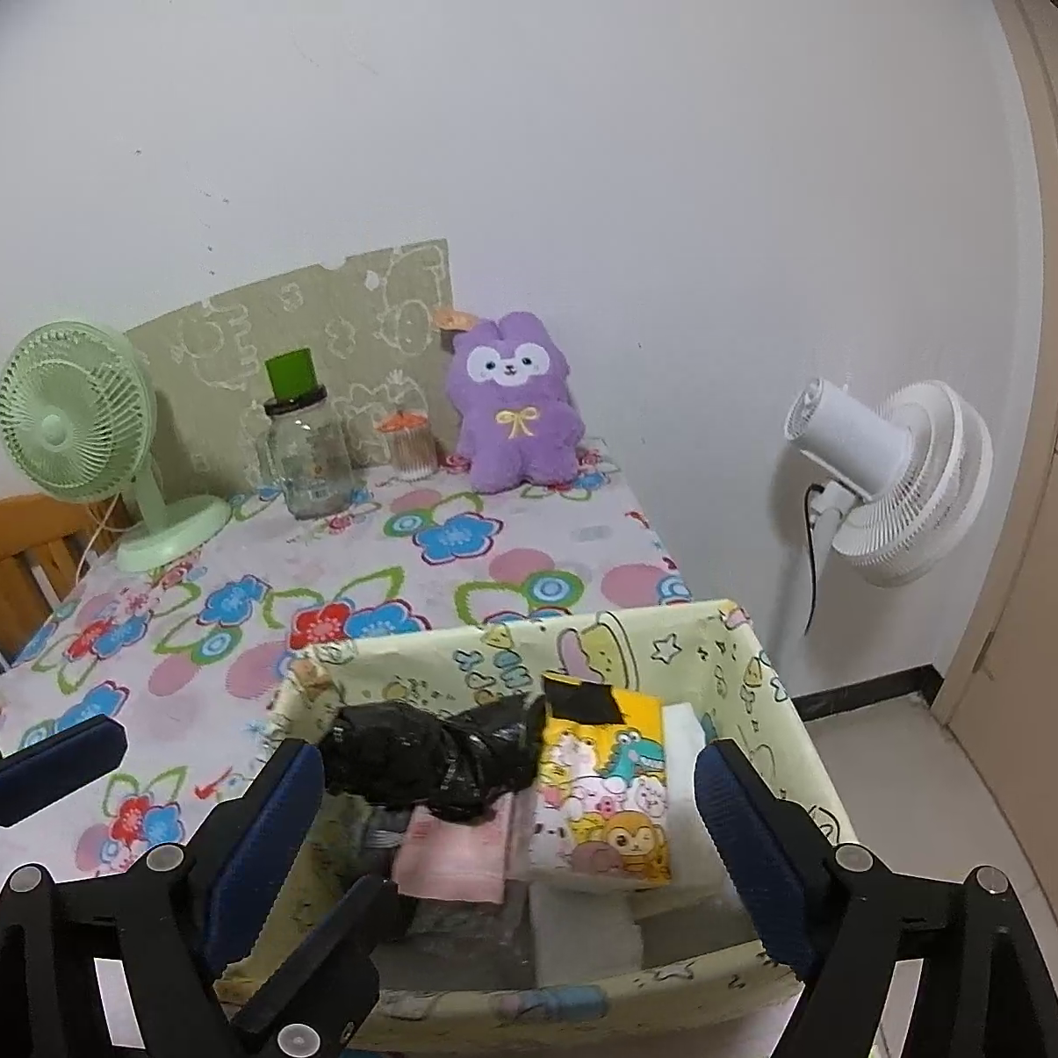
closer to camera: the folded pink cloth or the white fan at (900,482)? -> The folded pink cloth is closer to the camera.
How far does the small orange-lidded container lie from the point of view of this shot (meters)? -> About 0.606 meters.
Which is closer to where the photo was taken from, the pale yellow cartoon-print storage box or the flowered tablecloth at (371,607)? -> The pale yellow cartoon-print storage box, I think.
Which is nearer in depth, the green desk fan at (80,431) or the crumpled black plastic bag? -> The crumpled black plastic bag.
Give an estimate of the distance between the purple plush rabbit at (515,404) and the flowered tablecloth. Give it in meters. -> roughly 0.270 meters
